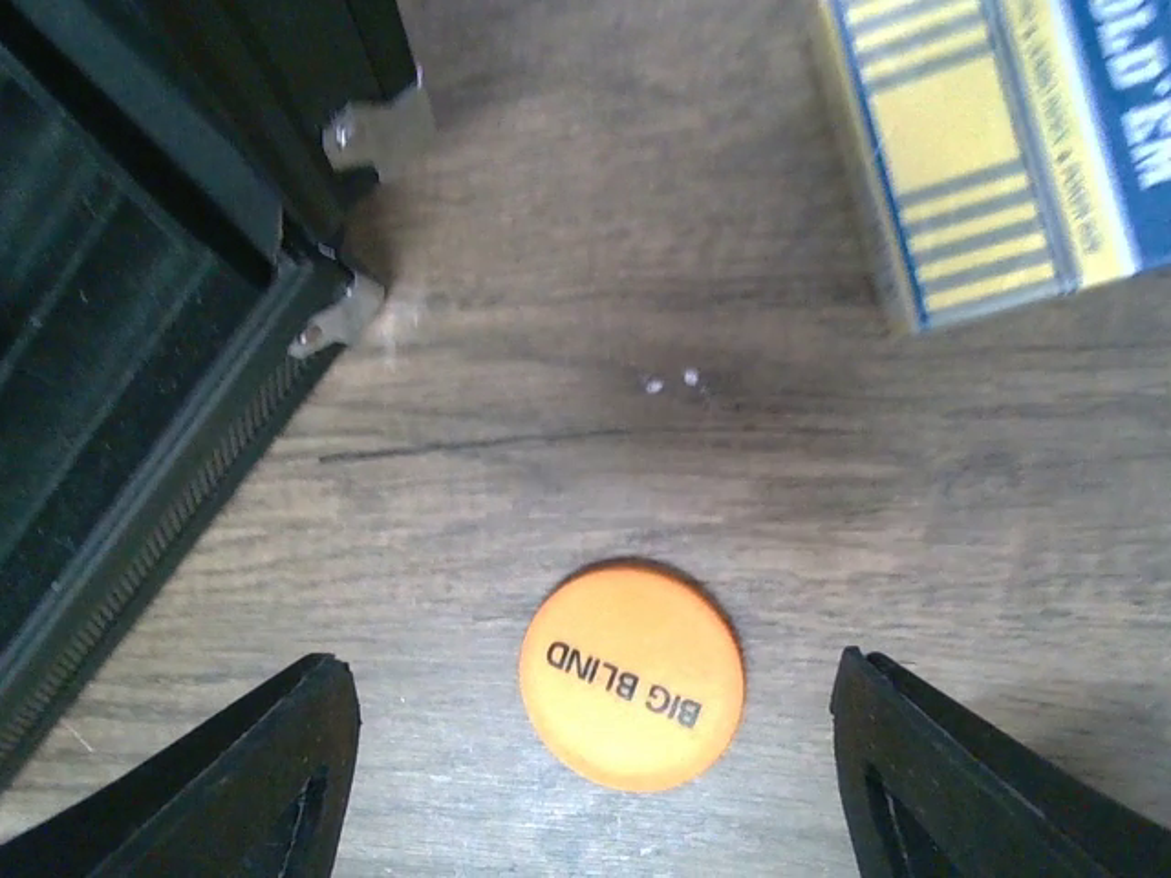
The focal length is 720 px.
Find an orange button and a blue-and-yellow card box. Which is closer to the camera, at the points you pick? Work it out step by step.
Orange button: pixel (632, 668), depth ≈ 15.2 cm
Blue-and-yellow card box: pixel (1007, 123), depth ≈ 11.6 cm
Compare the depths: 11.6 < 15.2
Closer: blue-and-yellow card box
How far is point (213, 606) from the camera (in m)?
0.181
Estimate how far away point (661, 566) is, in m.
0.153
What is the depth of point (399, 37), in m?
0.113
